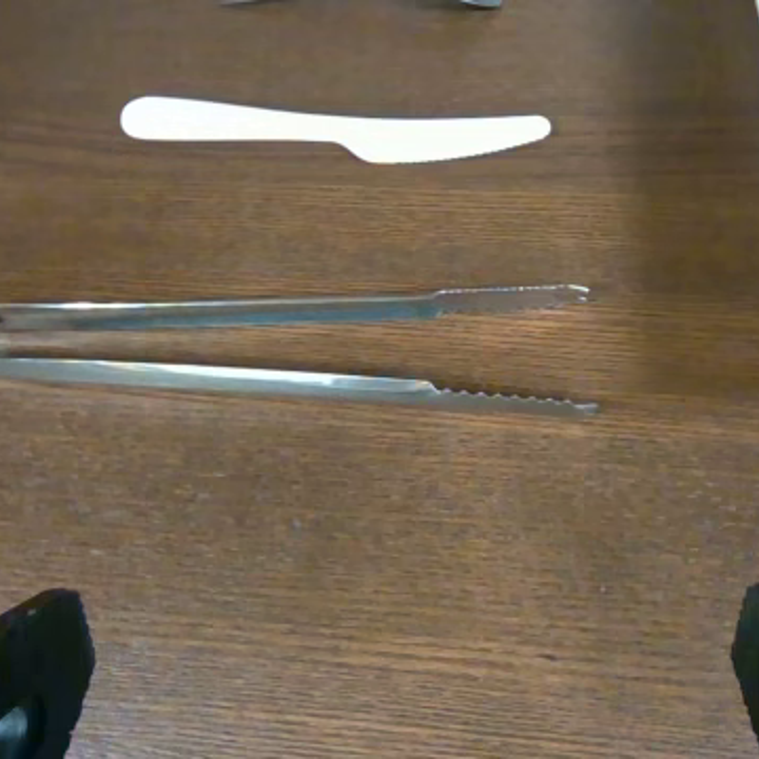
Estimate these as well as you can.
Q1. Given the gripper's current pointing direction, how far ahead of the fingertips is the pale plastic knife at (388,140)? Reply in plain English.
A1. Counting only the direction the gripper points, the pale plastic knife at (388,140) is ahead of the jaw tips by 21.0 centimeters.

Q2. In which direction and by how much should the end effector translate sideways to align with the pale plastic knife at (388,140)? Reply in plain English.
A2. The horizontal offset in the image from the tool tip to the pale plastic knife at (388,140) is 1.1 centimeters to the left.

